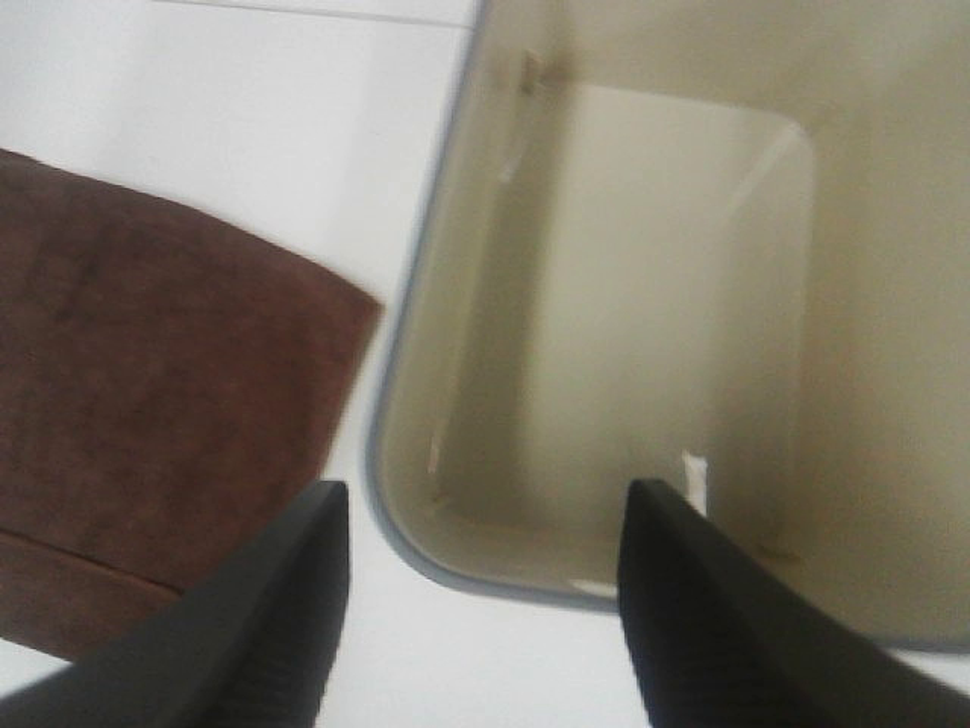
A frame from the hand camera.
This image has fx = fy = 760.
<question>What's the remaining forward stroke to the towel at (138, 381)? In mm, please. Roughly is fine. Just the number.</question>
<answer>283</answer>
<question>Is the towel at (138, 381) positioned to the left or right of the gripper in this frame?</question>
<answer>left</answer>
